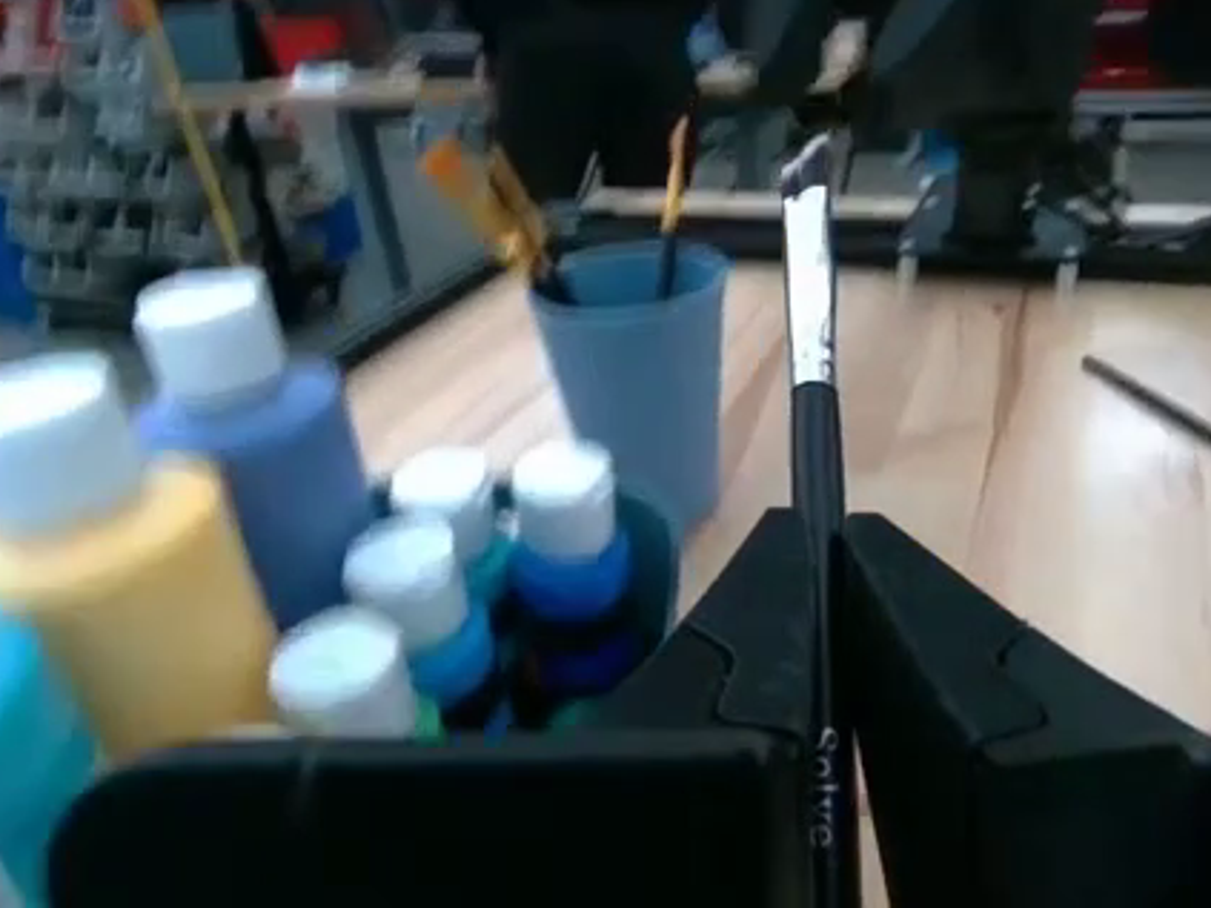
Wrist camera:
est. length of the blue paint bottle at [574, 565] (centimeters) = 7.4
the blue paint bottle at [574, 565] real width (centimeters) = 3.2
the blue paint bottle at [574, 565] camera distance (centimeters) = 25.4
